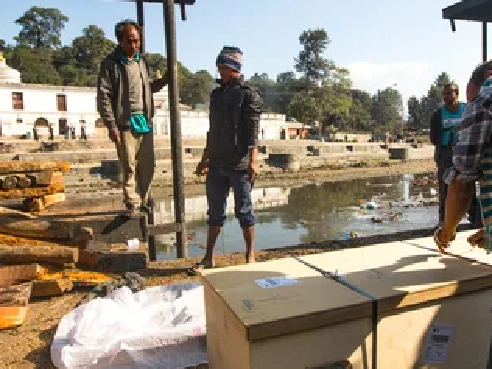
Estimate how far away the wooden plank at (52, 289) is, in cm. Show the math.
Edge pixels: (31, 288), (73, 287)
Physical size: about 34.5 cm
Size in pixels = sqrt((73 - 31)^2 + (288 - 287)^2) = 42 px
Focal length: about 420 px
Depth = focal length * physical size / size in pixels = 420 * 34.5 / 42 = 345.0 cm
